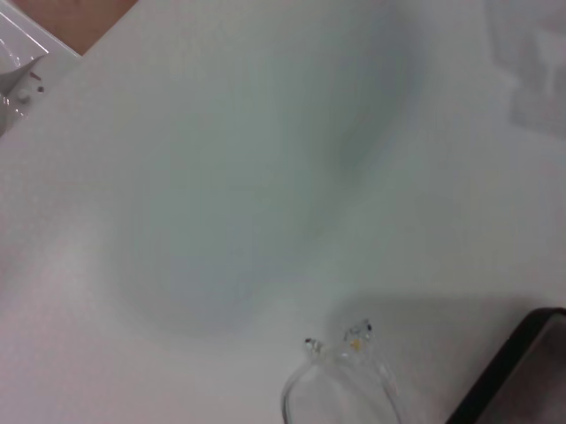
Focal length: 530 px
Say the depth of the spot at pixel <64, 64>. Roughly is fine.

Roughly 0.20 m from the viewpoint.

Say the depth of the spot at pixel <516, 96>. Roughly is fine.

Roughly 0.24 m from the viewpoint.

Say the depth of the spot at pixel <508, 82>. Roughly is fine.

Roughly 0.24 m from the viewpoint.

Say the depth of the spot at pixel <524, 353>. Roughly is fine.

Roughly 0.22 m from the viewpoint.

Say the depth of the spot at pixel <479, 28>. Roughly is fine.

Roughly 0.24 m from the viewpoint.

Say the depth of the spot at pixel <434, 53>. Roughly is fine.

Roughly 0.24 m from the viewpoint.

